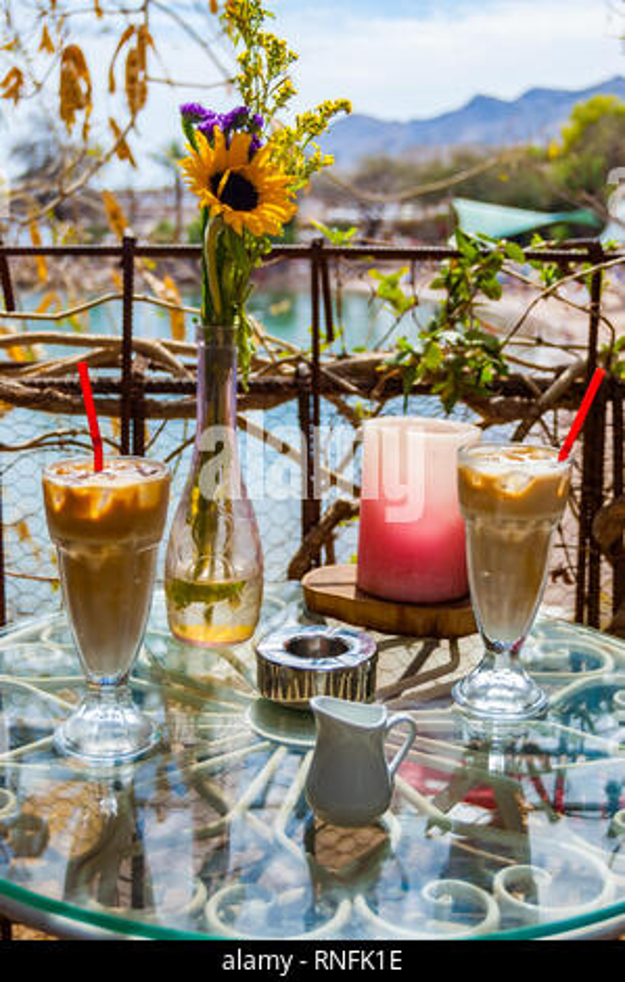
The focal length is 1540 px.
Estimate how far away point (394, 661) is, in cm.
117.5
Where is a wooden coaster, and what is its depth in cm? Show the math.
Location: (379, 611)
Endpoints: (302, 586), (475, 629)
Size in the image = √((475 − 302)² + (629 − 586)²) = 178 px
Real size ≈ 14.2 cm
Depth = focal length × real size ÷ size in the image = 1540 × 14.2 ÷ 178 = 122.9 cm
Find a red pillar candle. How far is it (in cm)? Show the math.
Location: (412, 510)
Endpoints: (412, 602), (414, 416)
Size in the image = √((414 − 412)² + (602 − 416)²) = 186 px
Real size ≈ 14.7 cm
Depth = focal length × real size ÷ size in the image = 1540 × 14.7 ÷ 186 = 121.7 cm
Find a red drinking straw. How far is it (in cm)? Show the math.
Location: (90, 414)
Endpoints: (82, 362), (101, 469)
Size in the image = √((101 − 82)² + (469 − 362)²) = 109 px
Real size ≈ 7.3 cm
Depth = focal length × real size ÷ size in the image = 1540 × 7.3 ÷ 109 = 103.1 cm
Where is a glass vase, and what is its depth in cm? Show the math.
Location: (216, 519)
Endpoints: (212, 644), (216, 326)
Size in the image = √((216 − 212)² + (644 − 326)²) = 318 px
Real size ≈ 23.5 cm
Depth = focal length × real size ÷ size in the image = 1540 × 23.5 ÷ 318 = 113.8 cm
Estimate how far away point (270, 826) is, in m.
0.93
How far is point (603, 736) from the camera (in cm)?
105.5
